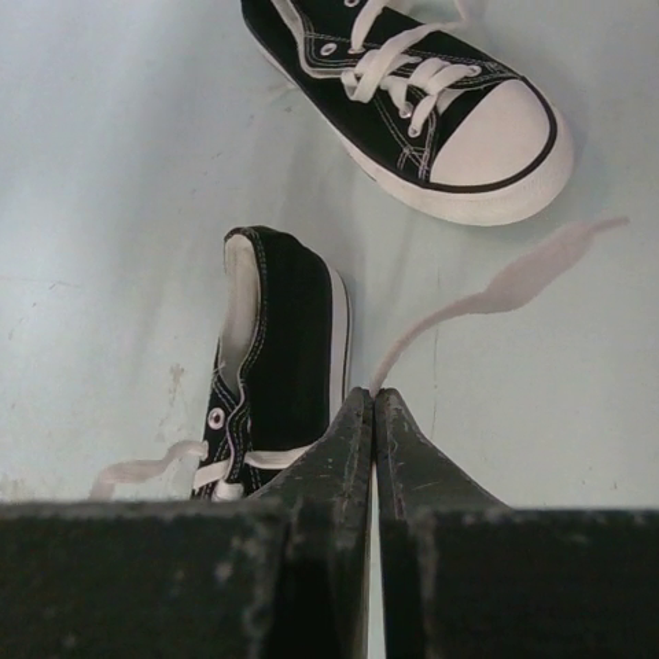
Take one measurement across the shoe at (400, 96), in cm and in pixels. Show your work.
True span ~ 8.5 cm
Edge pixels: (345, 145), (463, 43)
Apparent span = sqrt((463 - 345)**2 + (145 - 43)**2) = 156 px
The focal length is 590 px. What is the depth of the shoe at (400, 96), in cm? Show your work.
Distance = focal length * true span / apparent span = 590 * 8.5 / 156 = 32.1 cm
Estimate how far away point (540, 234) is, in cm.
31.3
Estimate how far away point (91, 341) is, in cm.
40.1
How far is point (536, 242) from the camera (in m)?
0.313
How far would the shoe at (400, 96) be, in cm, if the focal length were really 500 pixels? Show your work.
Distance = focal length * true span / apparent span = 500 * 8.5 / 156 = 27.2 cm
